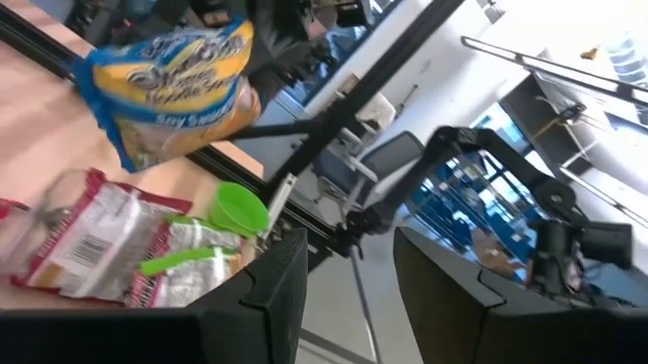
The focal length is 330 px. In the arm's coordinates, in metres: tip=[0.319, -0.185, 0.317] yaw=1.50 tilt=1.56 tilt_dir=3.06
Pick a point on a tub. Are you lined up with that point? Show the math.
Tub: pixel (67, 194)
Where the gripper would land if lowered straight down: below the image
Offset right in the image: about -0.177 m
Offset up in the image: about 0.278 m
Image right, in the arm's axes = (cos(yaw), sin(yaw)) = (cos(1.50), sin(1.50)) = (0.071, 0.997)
Image up, in the arm's axes = (-sin(yaw), cos(yaw)) = (-0.997, 0.071)
Move = offset right * image right + offset up * image up = -0.177 * (0.071, 0.997) + 0.278 * (-0.997, 0.071) = (-0.290, -0.157) m
New position = tip + move = (0.319, -0.185) + (-0.290, -0.157) = (0.029, -0.342) m
Distance to move = sqrt((-0.290)^2 + (-0.157)^2) = 0.330 m
Lined up (within 0.02 m)? 0.330 >= 0.02, so no
